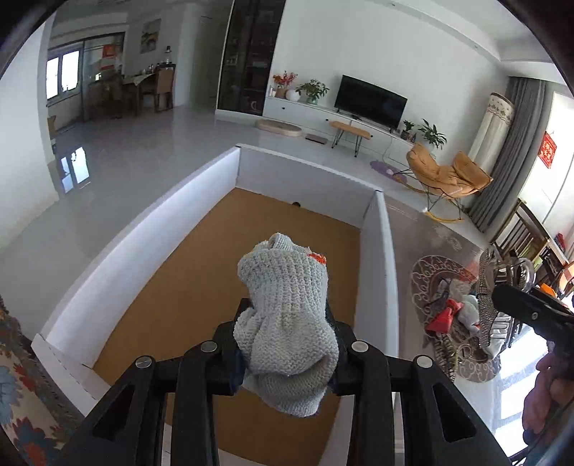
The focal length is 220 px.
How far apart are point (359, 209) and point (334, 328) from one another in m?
0.385

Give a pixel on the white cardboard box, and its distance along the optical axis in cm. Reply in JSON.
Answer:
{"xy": [143, 247], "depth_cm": 24.6}

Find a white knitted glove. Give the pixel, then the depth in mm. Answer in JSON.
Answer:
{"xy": [287, 322], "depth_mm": 87}

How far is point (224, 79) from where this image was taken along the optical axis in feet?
8.251

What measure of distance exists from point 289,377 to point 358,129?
2858 mm

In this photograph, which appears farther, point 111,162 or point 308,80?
point 308,80

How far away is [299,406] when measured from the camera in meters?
0.075

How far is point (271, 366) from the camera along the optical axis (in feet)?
0.241

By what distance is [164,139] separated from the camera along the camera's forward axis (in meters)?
1.992

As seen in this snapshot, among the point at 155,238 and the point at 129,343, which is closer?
the point at 129,343

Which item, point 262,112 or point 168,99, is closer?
point 262,112

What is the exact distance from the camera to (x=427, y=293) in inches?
14.39

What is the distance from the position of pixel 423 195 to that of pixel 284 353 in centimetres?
257.3

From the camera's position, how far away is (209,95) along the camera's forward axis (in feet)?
11.104

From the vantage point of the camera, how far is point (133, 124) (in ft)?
7.765

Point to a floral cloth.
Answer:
(21, 386)

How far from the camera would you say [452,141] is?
2023 millimetres

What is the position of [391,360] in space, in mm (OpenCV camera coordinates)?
(45, 46, 75)

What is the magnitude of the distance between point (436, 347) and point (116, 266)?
0.483m

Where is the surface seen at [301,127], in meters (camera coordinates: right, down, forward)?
(0.276, -1.621, 2.633)
